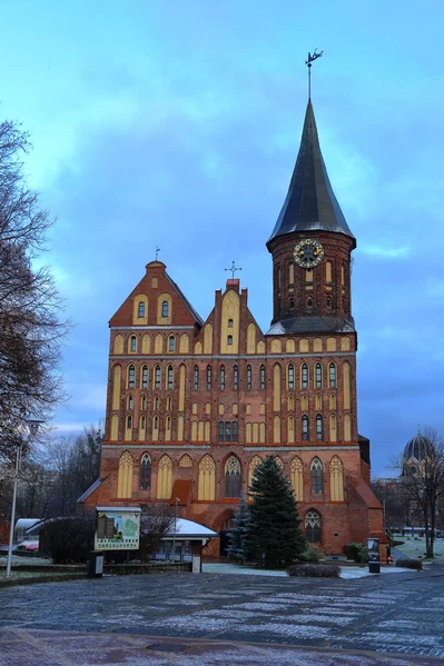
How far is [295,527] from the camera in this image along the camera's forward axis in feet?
133

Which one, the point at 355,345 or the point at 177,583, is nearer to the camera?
the point at 177,583

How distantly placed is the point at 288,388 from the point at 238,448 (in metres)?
5.69

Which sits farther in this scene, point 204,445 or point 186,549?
point 204,445

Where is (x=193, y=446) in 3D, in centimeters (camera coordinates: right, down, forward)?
(-211, 827, 5252)

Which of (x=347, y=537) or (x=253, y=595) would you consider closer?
(x=253, y=595)

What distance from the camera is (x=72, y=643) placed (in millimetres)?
10690

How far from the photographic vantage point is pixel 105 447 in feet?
175

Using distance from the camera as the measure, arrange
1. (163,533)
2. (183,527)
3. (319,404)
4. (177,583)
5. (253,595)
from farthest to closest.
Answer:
(319,404) → (183,527) → (163,533) → (177,583) → (253,595)

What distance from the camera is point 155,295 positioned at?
55.3 meters

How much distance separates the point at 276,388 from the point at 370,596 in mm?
32409

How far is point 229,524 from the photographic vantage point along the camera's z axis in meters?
51.3

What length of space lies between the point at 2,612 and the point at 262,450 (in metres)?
38.3

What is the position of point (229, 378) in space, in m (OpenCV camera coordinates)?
(0.58, 3.39, 53.62)

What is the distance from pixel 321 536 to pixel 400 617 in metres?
35.6

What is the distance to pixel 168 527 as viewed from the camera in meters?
37.3

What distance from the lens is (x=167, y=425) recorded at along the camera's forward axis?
53.1 m

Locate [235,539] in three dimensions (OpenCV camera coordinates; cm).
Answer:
(82, 1269, 4418)

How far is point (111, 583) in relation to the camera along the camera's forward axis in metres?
23.1

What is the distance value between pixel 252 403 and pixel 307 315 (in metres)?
8.59

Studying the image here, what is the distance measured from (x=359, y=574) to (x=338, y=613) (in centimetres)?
2004

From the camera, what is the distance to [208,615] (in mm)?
14597

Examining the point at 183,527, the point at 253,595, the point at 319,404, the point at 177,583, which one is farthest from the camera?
the point at 319,404
